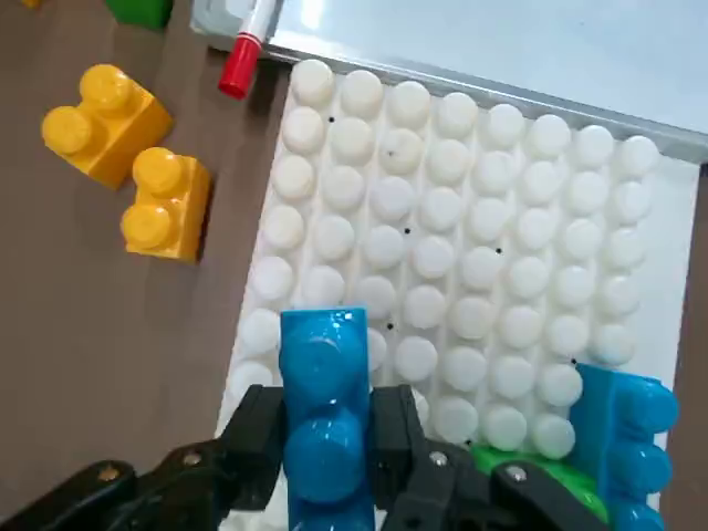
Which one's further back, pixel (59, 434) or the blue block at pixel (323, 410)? Pixel (59, 434) lies farther out.
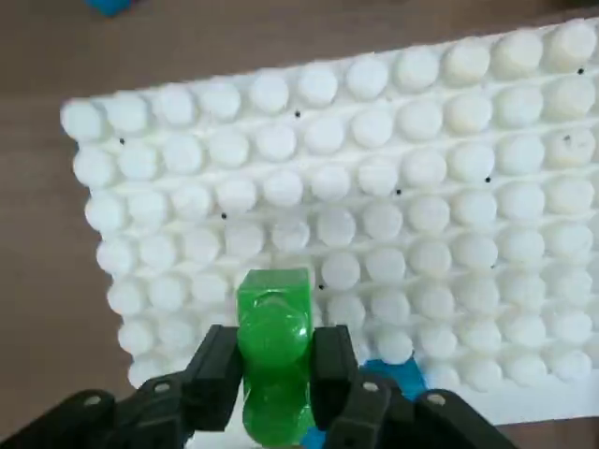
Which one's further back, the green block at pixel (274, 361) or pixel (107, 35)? Pixel (107, 35) lies farther out.
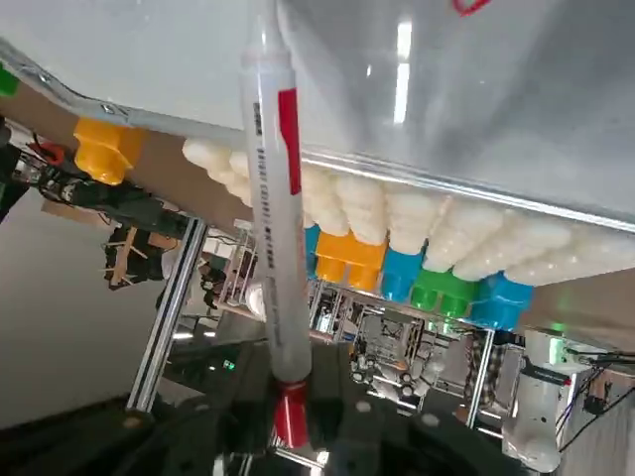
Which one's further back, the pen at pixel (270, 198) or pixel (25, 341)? Pixel (25, 341) lies farther out.
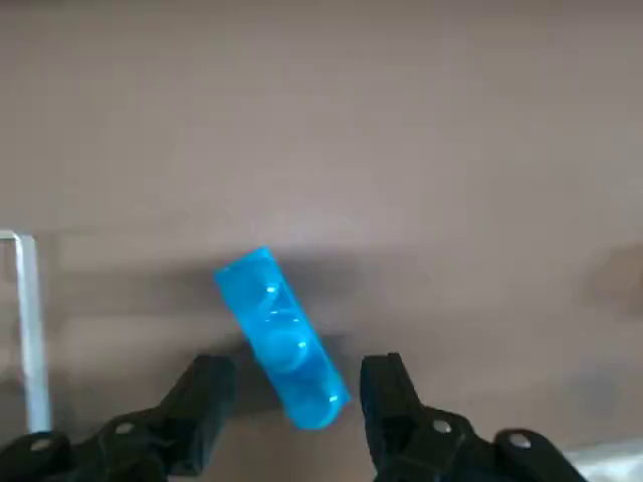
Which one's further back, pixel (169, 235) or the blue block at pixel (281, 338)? Pixel (169, 235) lies farther out.
